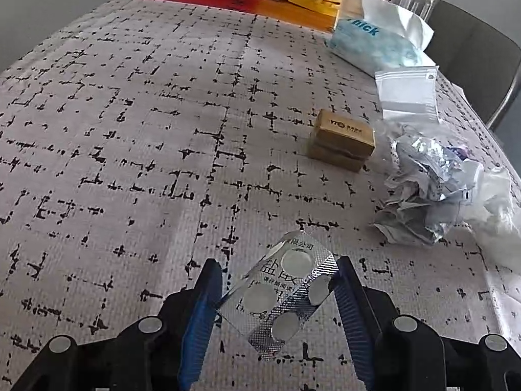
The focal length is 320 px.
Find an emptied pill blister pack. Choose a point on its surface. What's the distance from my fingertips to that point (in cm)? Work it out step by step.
Where the fingertips would meet: at (274, 269), depth: about 13.1 cm
Emptied pill blister pack: at (286, 287), depth: about 9.9 cm
Ahead = object depth - fingertip depth = 9.9 - 13.1 = -3.2 cm
Right of the fingertips: about 0.4 cm
Down from the fingertips: about -0.2 cm
Distance = sqrt(ahead^2 + right^2 + down^2) = sqrt((-3.2)^2 + 0.4^2 + (-0.2)^2) = 3.2 cm
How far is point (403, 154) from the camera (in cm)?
20.6
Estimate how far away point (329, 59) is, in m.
0.414
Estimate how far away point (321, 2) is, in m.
0.606
